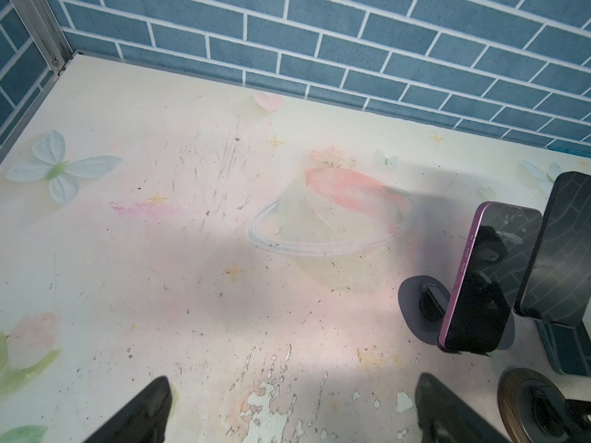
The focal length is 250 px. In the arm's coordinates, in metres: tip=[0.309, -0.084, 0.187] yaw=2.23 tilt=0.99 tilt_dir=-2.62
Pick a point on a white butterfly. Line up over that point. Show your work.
White butterfly: pixel (48, 167)
Spot straight below the gripper: (250, 389)
Gap right in the picture ≈ -0.273 m
Gap up in the picture ≈ 0.234 m
Picture right, in the arm's axes = (cos(yaw), sin(yaw)) = (cos(2.23), sin(2.23)) = (-0.612, 0.790)
Picture up, in the arm's axes = (-sin(yaw), cos(yaw)) = (-0.790, -0.612)
Move = gap right × picture right + gap up × picture up = -0.273 × (-0.612, 0.790) + 0.234 × (-0.790, -0.612) = (-0.018, -0.359) m
Goal = tip + move = (0.309, -0.084) + (-0.018, -0.359) = (0.291, -0.443) m
Length of the move = √((-0.018)² + (-0.359)²) = 0.359 m
Lined up before the move (within 0.02 m)? 0.359 ≥ 0.02, so no
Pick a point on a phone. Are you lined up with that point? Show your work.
Phone: pixel (501, 239)
Spot straight below the gripper: (250, 389)
Gap right in the picture ≈ 0.224 m
Gap up in the picture ≈ 0.117 m
Picture right, in the arm's axes = (cos(yaw), sin(yaw)) = (cos(2.23), sin(2.23)) = (-0.612, 0.790)
Picture up, in the arm's axes = (-sin(yaw), cos(yaw)) = (-0.790, -0.612)
Move = gap right × picture right + gap up × picture up = 0.224 × (-0.612, 0.790) + 0.117 × (-0.790, -0.612) = (-0.230, 0.105) m
Goal = tip + move = (0.309, -0.084) + (-0.230, 0.105) = (0.079, 0.021) m
Length of the move = √((-0.230)² + 0.105²) = 0.253 m
Lined up (within 0.02 m)? 0.253 ≥ 0.02, so no
